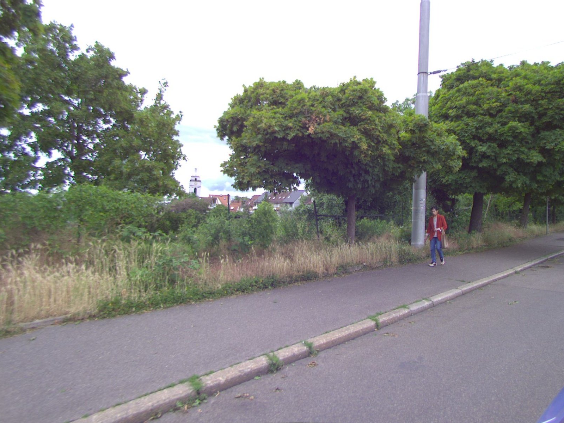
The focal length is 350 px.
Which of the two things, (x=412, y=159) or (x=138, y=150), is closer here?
(x=412, y=159)

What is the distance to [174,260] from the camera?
17.8ft

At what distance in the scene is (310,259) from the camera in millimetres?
7474

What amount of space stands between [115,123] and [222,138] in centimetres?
889

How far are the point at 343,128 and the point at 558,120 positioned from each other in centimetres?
852

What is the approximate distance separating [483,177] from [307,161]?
320 inches

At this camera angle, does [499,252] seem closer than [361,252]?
No

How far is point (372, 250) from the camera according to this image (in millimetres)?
8904

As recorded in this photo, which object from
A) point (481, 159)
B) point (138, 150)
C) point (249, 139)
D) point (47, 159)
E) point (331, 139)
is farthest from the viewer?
point (47, 159)

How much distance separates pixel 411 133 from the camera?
8190 millimetres

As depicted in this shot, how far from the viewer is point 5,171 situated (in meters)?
13.7

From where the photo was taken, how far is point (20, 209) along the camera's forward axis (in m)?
5.04

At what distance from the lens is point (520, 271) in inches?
350

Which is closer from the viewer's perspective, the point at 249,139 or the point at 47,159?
the point at 249,139

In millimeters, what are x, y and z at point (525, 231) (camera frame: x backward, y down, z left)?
(-17749, 1016, -12744)

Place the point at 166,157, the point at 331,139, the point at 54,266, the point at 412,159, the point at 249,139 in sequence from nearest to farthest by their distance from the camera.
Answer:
the point at 54,266 < the point at 331,139 < the point at 249,139 < the point at 412,159 < the point at 166,157

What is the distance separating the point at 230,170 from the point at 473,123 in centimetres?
913

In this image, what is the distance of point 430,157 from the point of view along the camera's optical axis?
798 cm

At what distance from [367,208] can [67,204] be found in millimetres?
19027

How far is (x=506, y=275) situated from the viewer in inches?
326

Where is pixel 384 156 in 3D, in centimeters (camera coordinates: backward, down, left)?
(-814, -124, -241)

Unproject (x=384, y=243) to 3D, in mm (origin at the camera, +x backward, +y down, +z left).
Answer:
(-9539, 858, -2840)

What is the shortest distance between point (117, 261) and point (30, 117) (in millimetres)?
10873
